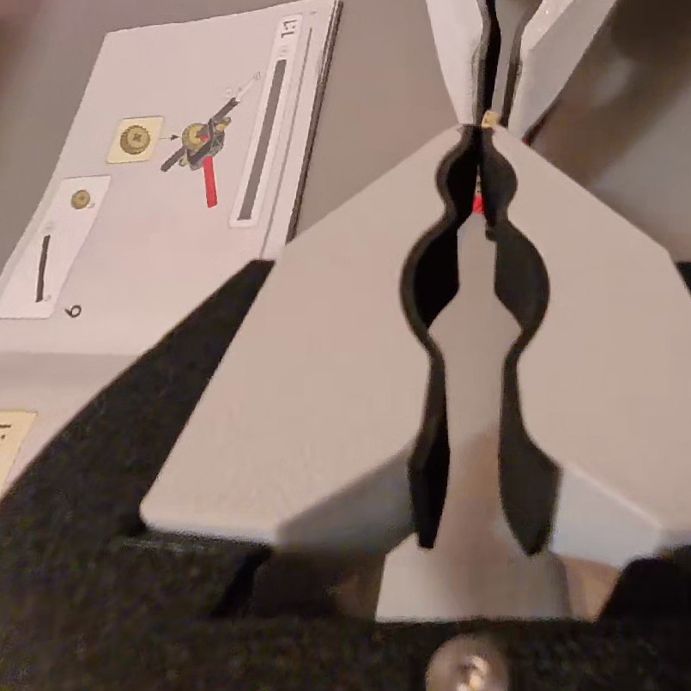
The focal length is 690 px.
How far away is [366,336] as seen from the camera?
0.286 feet

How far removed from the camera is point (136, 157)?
259mm

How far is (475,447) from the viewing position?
180 mm

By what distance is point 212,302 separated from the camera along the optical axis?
0.095 m

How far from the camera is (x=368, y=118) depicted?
0.224 metres

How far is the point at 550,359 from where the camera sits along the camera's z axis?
0.264ft

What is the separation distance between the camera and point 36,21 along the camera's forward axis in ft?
1.021
